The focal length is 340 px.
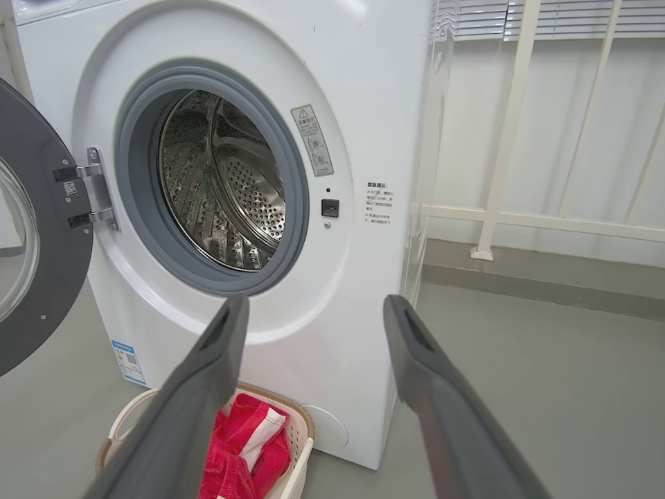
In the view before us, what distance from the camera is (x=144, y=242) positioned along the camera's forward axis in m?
0.577

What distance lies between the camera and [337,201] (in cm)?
43.5

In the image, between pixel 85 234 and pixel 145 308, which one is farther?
pixel 145 308

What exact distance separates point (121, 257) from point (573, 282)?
1.305 meters

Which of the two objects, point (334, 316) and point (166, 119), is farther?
point (166, 119)

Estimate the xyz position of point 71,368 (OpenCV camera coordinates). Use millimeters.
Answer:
(-688, 310, 806)

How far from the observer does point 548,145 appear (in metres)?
1.277

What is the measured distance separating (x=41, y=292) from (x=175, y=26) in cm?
43.4

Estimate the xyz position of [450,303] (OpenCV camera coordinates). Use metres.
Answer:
(0.388, 0.182, 1.154)

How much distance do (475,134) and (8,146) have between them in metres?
1.342

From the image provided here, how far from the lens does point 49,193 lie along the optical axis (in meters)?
0.479

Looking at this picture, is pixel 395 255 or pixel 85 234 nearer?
pixel 395 255

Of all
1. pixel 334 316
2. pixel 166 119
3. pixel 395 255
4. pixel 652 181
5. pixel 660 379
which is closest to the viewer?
pixel 395 255

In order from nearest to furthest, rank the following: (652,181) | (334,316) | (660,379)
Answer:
(334,316) < (660,379) < (652,181)

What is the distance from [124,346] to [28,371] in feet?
1.200

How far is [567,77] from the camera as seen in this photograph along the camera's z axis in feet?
3.938

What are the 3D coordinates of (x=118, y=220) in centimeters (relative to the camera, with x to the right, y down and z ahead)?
(-38.3, -5.4, 57.9)

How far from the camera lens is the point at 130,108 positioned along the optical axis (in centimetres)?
49.0

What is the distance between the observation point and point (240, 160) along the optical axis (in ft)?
2.883

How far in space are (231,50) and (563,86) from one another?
1.230m

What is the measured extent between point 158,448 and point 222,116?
90.2 centimetres

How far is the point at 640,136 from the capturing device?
1168 millimetres

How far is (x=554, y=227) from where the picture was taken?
4.107 feet
